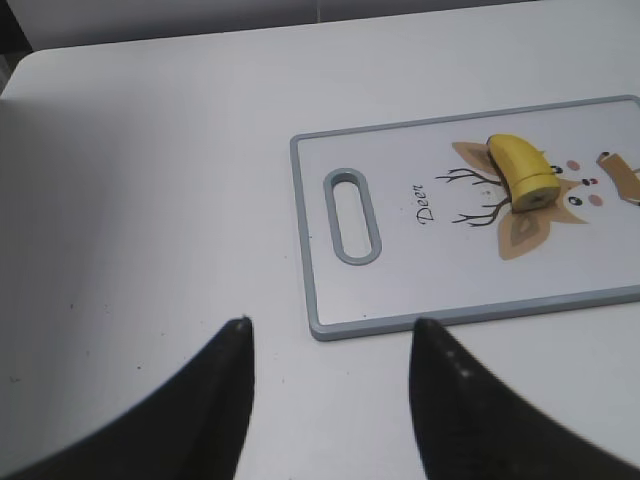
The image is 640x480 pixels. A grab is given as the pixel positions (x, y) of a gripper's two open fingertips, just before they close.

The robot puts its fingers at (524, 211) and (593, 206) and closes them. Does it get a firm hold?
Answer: No

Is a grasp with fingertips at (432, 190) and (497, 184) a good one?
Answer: No

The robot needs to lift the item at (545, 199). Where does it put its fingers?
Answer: [[474, 181], [564, 171]]

